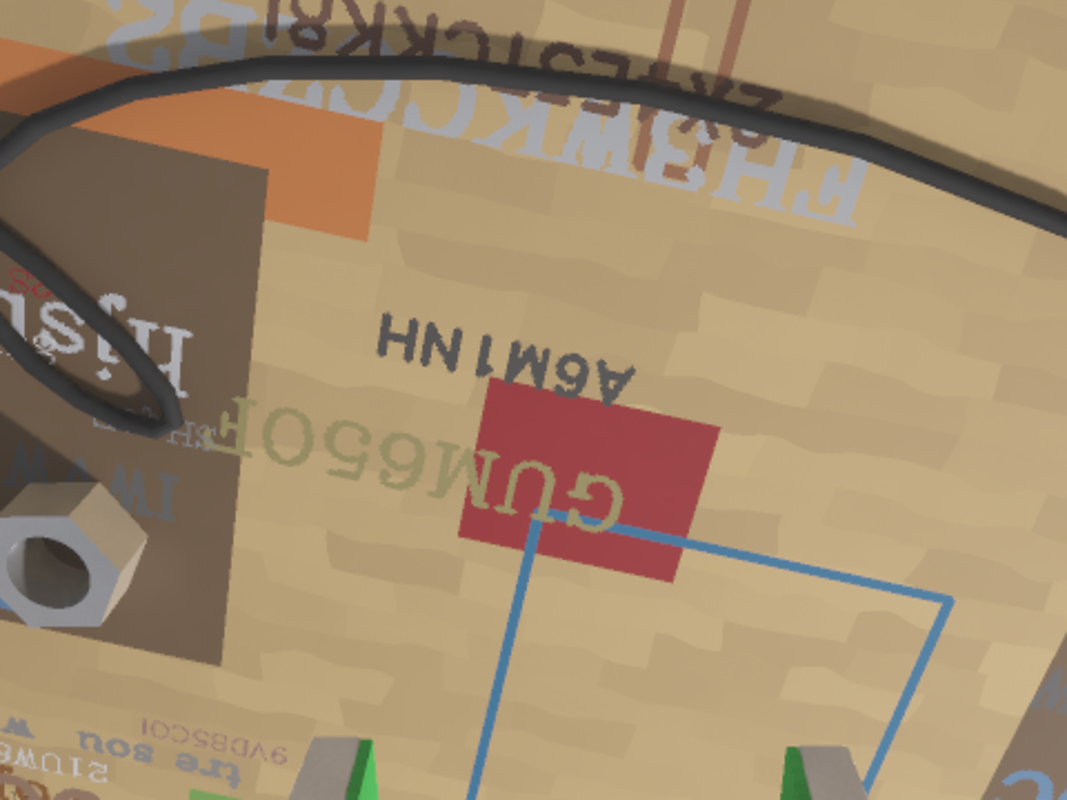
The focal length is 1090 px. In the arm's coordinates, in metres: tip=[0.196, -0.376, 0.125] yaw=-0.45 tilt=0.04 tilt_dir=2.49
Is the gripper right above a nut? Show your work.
Nut: at (43, 572)
Where the gripper would land: (604, 369)
Offset right in the picture ≈ -0.143 m
Offset up in the picture ≈ -0.057 m
Picture right, in the arm's axes = (cos(yaw), sin(yaw)) = (cos(-0.45), sin(-0.45)) = (0.900, -0.435)
Picture up, in the arm's axes = (-sin(yaw), cos(yaw)) = (0.435, 0.900)
Move = offset right × picture right + offset up × picture up = -0.143 × (0.900, -0.435) + (-0.057) × (0.435, 0.900) = (-0.153, 0.011) m
New position = tip + move = (0.196, -0.376) + (-0.153, 0.011) = (0.043, -0.365) m
Length of the move = √((-0.153)² + 0.011²) = 0.153 m
Lined up (within 0.02 m)? 0.153 ≥ 0.02, so no
